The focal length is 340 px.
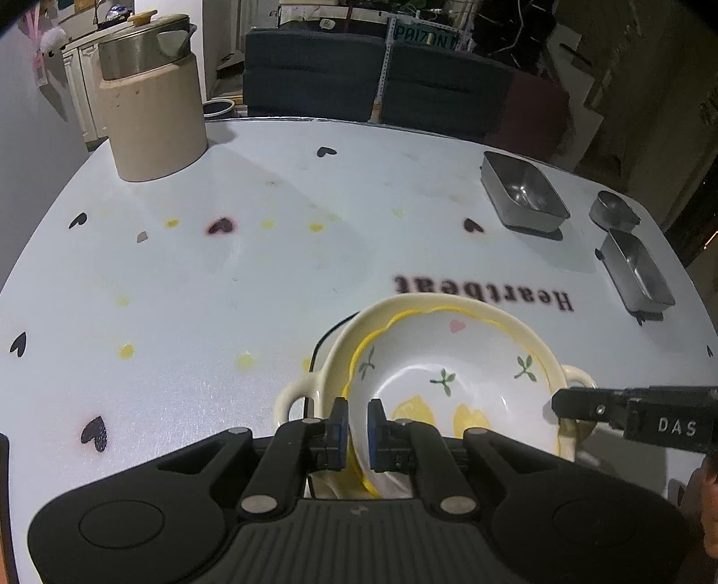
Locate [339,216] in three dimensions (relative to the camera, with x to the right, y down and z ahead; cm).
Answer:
(-2.2, -8.4, 37.0)

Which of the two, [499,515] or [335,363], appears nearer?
[499,515]

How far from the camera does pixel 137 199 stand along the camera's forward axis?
0.355m

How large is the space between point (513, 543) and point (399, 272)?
0.974 ft

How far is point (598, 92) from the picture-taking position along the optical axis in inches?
60.68

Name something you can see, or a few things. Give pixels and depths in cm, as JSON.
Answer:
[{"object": "beige crock", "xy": [156, 120], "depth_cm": 32.2}, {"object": "white lemon-print bowl", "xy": [450, 382], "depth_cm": 22.8}, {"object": "cream two-handled bowl", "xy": [334, 360], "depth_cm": 18.7}, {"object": "small round tin", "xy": [614, 207], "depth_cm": 47.6}, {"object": "white table", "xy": [202, 278], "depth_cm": 29.4}]

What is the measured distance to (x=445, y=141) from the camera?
1.761 feet

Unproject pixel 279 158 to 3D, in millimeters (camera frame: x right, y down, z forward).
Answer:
(-107, -183, 429)

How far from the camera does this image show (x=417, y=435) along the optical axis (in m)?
0.094

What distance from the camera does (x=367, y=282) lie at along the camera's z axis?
31.8 cm

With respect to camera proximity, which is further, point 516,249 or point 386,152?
point 386,152

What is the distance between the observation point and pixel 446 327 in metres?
0.230

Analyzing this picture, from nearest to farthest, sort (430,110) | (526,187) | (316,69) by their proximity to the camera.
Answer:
1. (526,187)
2. (316,69)
3. (430,110)

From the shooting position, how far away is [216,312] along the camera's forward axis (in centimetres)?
27.5

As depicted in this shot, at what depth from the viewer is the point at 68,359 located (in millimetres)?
221

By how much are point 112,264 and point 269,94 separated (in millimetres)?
764

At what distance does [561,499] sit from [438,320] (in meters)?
0.180

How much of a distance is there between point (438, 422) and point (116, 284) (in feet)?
1.050
